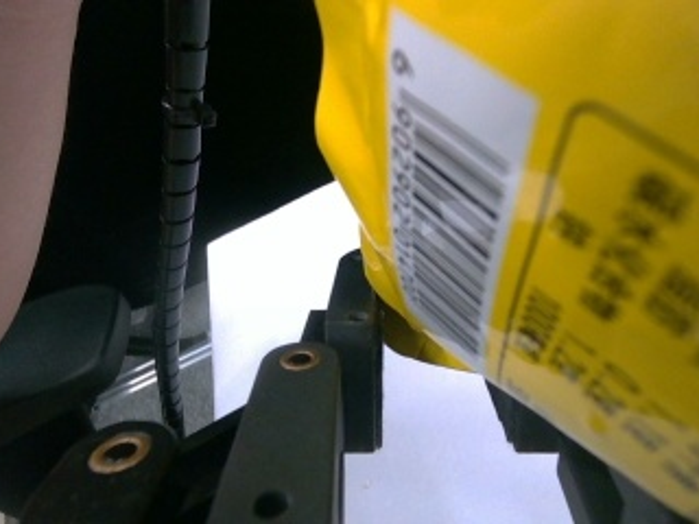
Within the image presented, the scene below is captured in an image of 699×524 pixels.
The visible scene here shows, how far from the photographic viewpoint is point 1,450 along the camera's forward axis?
10.75 inches

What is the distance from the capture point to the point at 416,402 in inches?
9.14

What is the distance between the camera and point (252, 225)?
393mm

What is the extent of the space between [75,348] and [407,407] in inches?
6.94

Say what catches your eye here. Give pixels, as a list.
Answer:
- bag (606, 219)

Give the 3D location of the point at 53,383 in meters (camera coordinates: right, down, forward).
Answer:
(-0.145, 0.060, 0.248)

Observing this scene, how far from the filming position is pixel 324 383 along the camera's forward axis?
2.88 inches

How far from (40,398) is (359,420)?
0.22 metres

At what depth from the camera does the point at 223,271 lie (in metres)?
0.36

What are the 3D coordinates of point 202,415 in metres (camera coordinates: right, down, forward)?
(-0.332, 0.351, 1.114)

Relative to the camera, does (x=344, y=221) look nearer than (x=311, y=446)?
No

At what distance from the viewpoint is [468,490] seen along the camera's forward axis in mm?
196

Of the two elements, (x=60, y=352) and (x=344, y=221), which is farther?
(x=344, y=221)

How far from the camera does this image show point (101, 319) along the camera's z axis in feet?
0.91

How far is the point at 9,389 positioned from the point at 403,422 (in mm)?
193

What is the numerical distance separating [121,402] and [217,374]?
42.90 inches

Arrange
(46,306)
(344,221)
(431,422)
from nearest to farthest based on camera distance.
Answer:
1. (431,422)
2. (46,306)
3. (344,221)

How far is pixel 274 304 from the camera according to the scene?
0.32m
